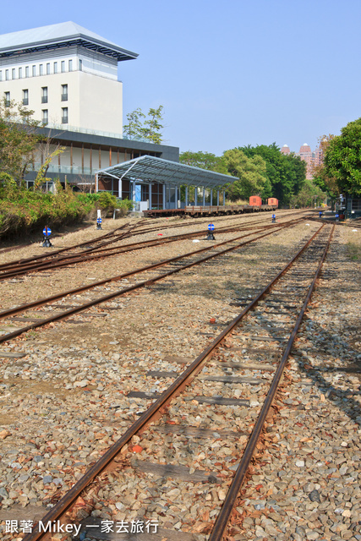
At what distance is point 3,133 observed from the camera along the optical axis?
29328mm

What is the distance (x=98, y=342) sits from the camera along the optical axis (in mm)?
7723

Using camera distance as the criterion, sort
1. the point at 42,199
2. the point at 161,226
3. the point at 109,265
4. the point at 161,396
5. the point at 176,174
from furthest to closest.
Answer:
1. the point at 176,174
2. the point at 161,226
3. the point at 42,199
4. the point at 109,265
5. the point at 161,396

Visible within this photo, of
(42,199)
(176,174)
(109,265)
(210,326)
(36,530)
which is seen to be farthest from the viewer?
(176,174)

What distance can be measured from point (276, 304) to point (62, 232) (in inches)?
844

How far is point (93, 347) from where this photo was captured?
750 centimetres

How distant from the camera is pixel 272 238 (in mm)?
28531

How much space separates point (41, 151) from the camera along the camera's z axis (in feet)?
157

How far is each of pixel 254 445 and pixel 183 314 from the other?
5372mm

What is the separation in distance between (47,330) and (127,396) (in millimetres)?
3240

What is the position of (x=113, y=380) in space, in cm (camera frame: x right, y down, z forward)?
(-82, 135, 615)

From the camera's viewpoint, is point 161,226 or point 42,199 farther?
point 161,226

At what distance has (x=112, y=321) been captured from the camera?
29.7 ft

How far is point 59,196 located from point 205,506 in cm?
2892

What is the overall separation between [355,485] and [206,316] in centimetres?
565

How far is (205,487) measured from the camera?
3.89 m

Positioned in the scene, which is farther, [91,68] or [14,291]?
[91,68]

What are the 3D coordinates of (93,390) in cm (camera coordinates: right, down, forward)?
(-101, 140, 583)

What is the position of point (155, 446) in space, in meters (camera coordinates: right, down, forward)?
(-0.22, 1.58, 4.50)

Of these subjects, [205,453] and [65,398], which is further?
[65,398]

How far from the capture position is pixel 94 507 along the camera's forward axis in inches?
142

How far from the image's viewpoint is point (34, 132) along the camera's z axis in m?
41.6

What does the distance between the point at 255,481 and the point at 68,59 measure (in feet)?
218
